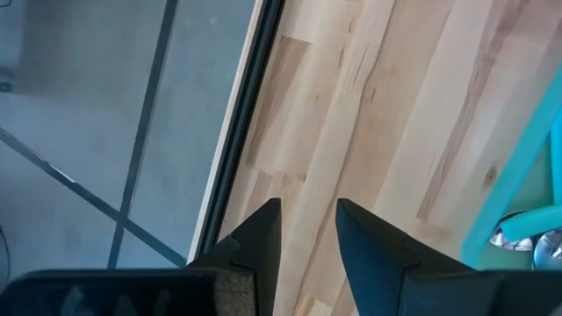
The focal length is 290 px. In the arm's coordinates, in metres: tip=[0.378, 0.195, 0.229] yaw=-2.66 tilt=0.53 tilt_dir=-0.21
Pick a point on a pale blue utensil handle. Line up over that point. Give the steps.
Pale blue utensil handle: at (537, 220)
Where the gripper would land: (379, 174)
Error right in the image: about 0.139 m
Error up in the image: about -0.038 m
Image right, in the arm's axes = (cos(yaw), sin(yaw)) = (cos(-2.66), sin(-2.66)) = (-0.886, -0.463)
Image up, in the arm's axes = (-sin(yaw), cos(yaw)) = (0.463, -0.886)
Move = error right * image right + error up * image up = 0.139 * (-0.886, -0.463) + (-0.038) * (0.463, -0.886) = (-0.141, -0.031) m
New position = tip + move = (0.378, 0.195) + (-0.141, -0.031) = (0.237, 0.164) m
Distance to move = sqrt((-0.141)^2 + (-0.031)^2) = 0.144 m
Lined up before the move (within 0.02 m)? 0.144 >= 0.02, so no
